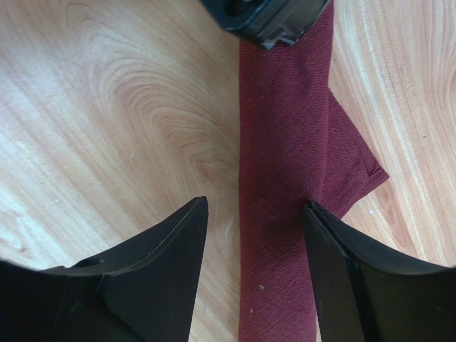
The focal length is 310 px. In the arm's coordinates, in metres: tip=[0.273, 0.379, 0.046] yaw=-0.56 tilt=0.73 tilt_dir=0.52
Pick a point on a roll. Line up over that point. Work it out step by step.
Roll: at (281, 143)
Where the gripper would land: (249, 200)
Offset right in the image: about 0.016 m
Offset up in the image: about 0.029 m
Image right, in the arm's axes = (cos(yaw), sin(yaw)) = (cos(-0.56), sin(-0.56)) = (0.847, -0.531)
Image up, in the arm's axes = (-sin(yaw), cos(yaw)) = (0.531, 0.847)
Move = offset right * image right + offset up * image up = 0.016 * (0.847, -0.531) + 0.029 * (0.531, 0.847) = (0.029, 0.016) m
Goal = tip + move = (0.273, 0.379) + (0.029, 0.016) = (0.302, 0.395) m
Length of the move = sqrt(0.029^2 + 0.016^2) = 0.033 m
Lined up to begin with (within 0.02 m)? 0.033 >= 0.02, so no
